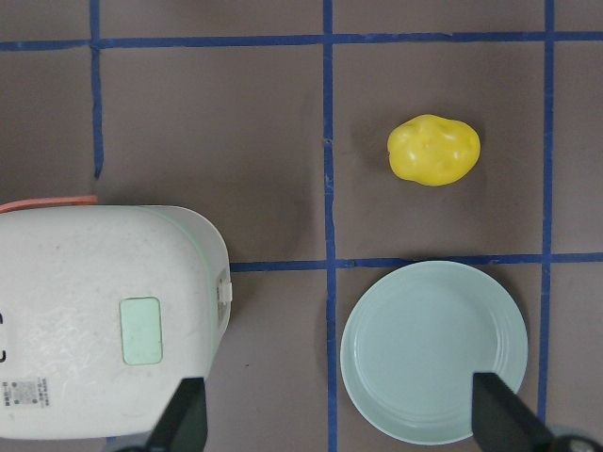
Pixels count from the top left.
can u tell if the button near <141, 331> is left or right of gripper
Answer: left
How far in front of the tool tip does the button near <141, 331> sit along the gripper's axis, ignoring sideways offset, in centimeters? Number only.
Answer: 13.0
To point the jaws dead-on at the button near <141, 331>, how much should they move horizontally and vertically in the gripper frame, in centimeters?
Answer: 12.1 left and 2.4 down
